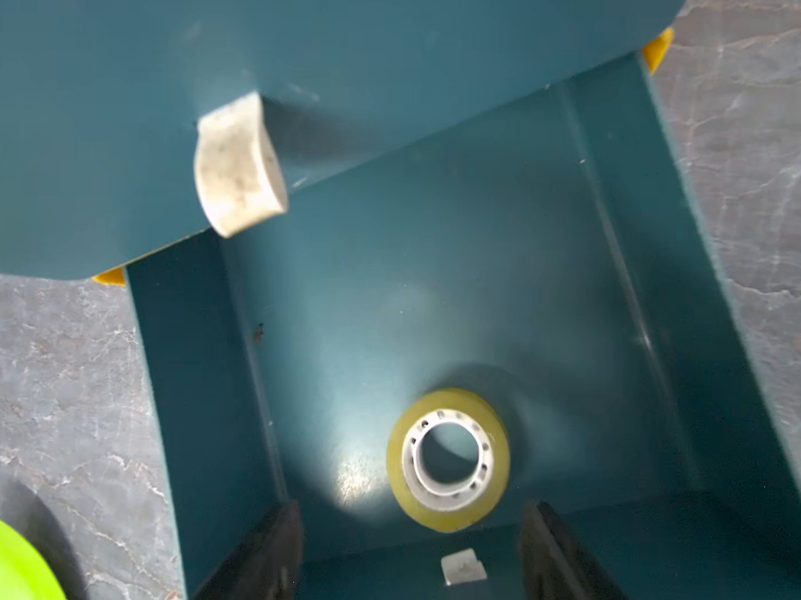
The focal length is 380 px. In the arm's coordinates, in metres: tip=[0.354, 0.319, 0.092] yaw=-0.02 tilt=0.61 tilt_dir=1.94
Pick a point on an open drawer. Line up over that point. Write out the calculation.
Open drawer: pixel (626, 331)
Going straight down, the gripper lands at: (452, 451)
Error right in the picture ≈ 0.070 m
Error up in the picture ≈ 0.048 m
Picture right, in the arm's axes = (cos(yaw), sin(yaw)) = (cos(-0.02), sin(-0.02)) = (1.000, -0.020)
Picture up, in the arm's axes = (-sin(yaw), cos(yaw)) = (0.020, 1.000)
Move = error right × picture right + error up × picture up = 0.070 × (1.000, -0.020) + 0.048 × (0.020, 1.000) = (0.071, 0.047) m
Target = tip + move = (0.354, 0.319) + (0.071, 0.047) = (0.425, 0.366) m
Length of the move = √(0.071² + 0.047²) = 0.085 m
Lined up already (within 0.02 m)? 0.085 ≥ 0.02, so no
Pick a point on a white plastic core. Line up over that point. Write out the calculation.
White plastic core: pixel (448, 491)
Going straight down, the gripper lands at: (452, 451)
Error right in the picture ≈ -0.001 m
Error up in the picture ≈ -0.013 m
Picture right, in the arm's axes = (cos(yaw), sin(yaw)) = (cos(-0.02), sin(-0.02)) = (1.000, -0.020)
Picture up, in the arm's axes = (-sin(yaw), cos(yaw)) = (0.020, 1.000)
Move = error right × picture right + error up × picture up = -0.001 × (1.000, -0.020) + (-0.013) × (0.020, 1.000) = (-0.001, -0.013) m
Target = tip + move = (0.354, 0.319) + (-0.001, -0.013) = (0.353, 0.306) m
Length of the move = √((-0.001)² + (-0.013)²) = 0.013 m
Lined up already (within 0.02 m)? 0.013 < 0.02, so yes
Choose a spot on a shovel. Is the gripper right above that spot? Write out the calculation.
Shovel: pixel (15, 587)
Going straight down, the gripper lands at: (452, 451)
Error right in the picture ≈ -0.256 m
Error up in the picture ≈ -0.090 m
Picture right, in the arm's axes = (cos(yaw), sin(yaw)) = (cos(-0.02), sin(-0.02)) = (1.000, -0.020)
Picture up, in the arm's axes = (-sin(yaw), cos(yaw)) = (0.020, 1.000)
Move = error right × picture right + error up × picture up = -0.256 × (1.000, -0.020) + (-0.090) × (0.020, 1.000) = (-0.258, -0.085) m
Target = tip + move = (0.354, 0.319) + (-0.258, -0.085) = (0.096, 0.234) m
Length of the move = √((-0.258)² + (-0.085)²) = 0.272 m
Lined up (within 0.02 m)? 0.272 ≥ 0.02, so no
